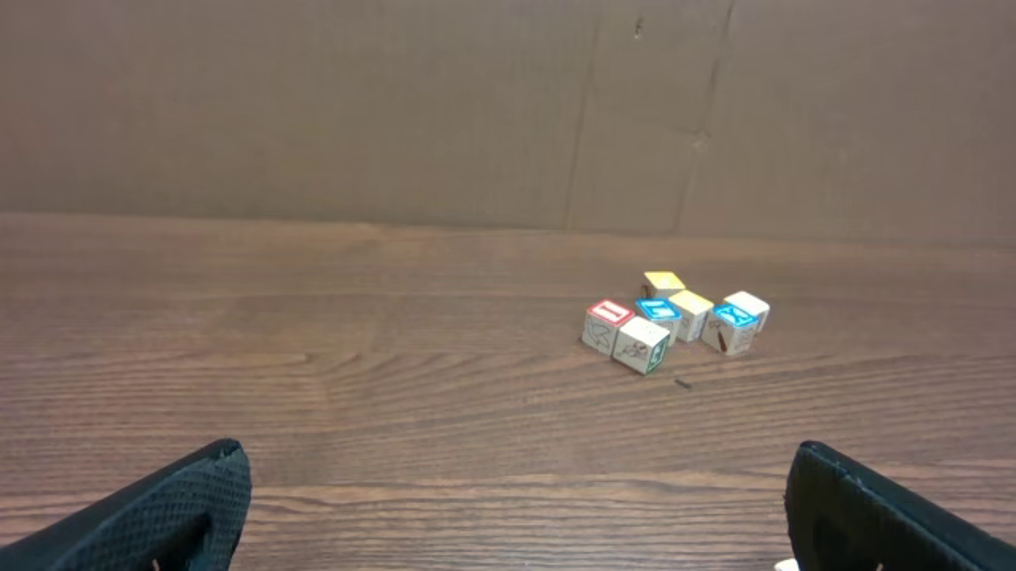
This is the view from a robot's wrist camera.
the pale block @ (640, 348) real width: 3.7 centimetres.
the dog block @ (727, 333) width (real): 3.8 centimetres.
the dog block @ (727, 333) observed depth: 43.0 centimetres.
